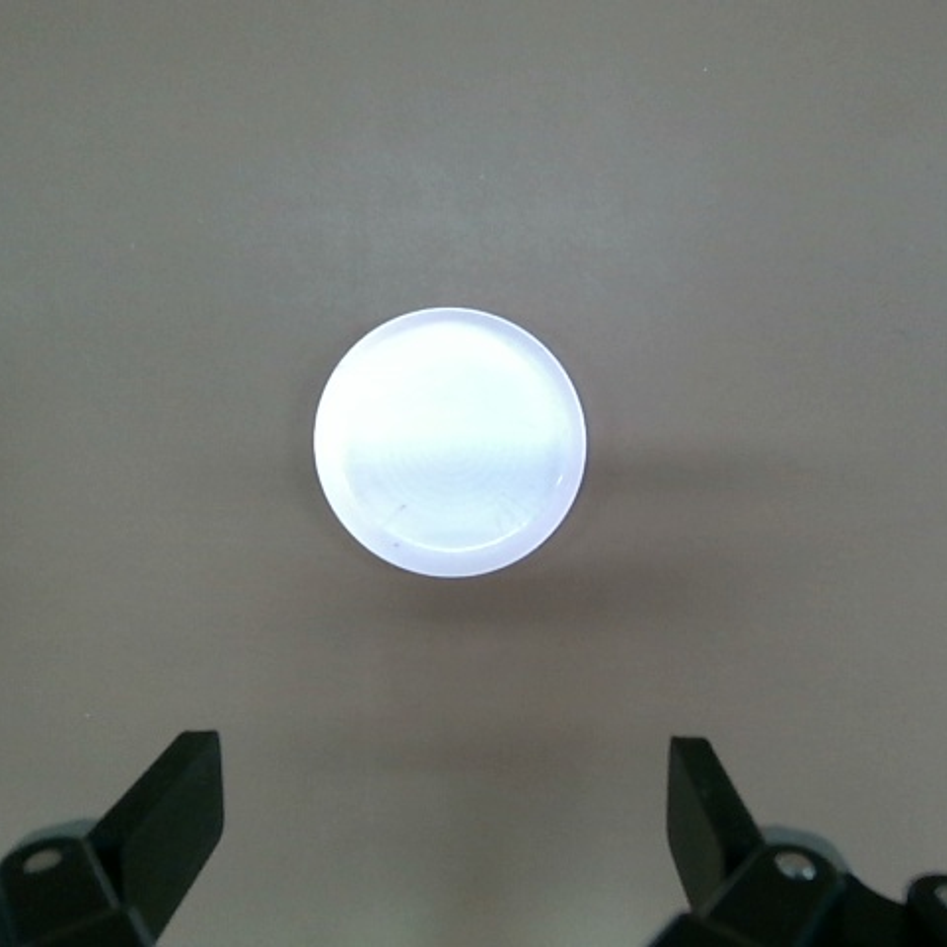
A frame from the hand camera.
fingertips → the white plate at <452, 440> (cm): 37.0
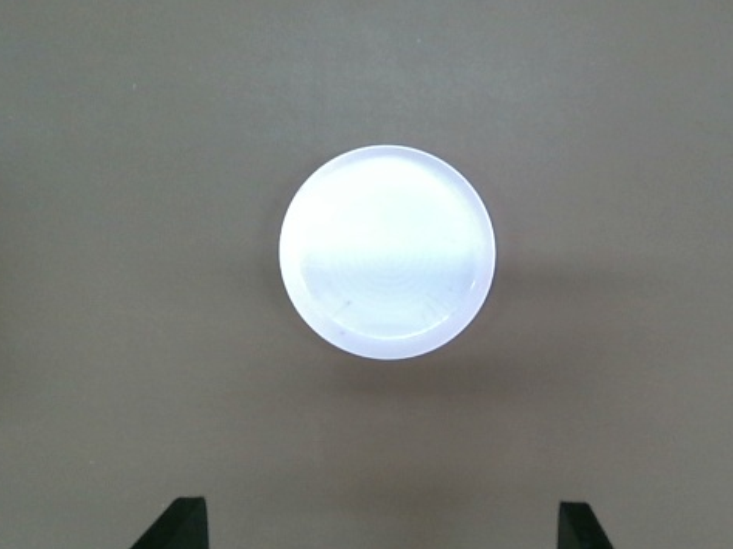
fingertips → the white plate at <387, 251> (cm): 36.7
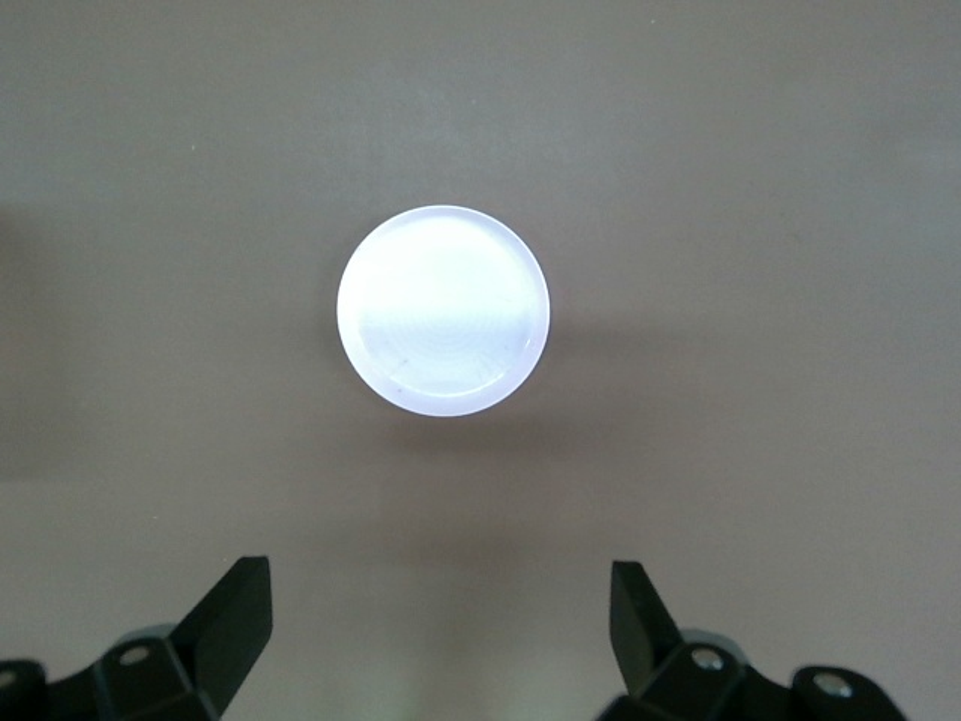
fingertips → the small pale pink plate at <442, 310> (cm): 36.2
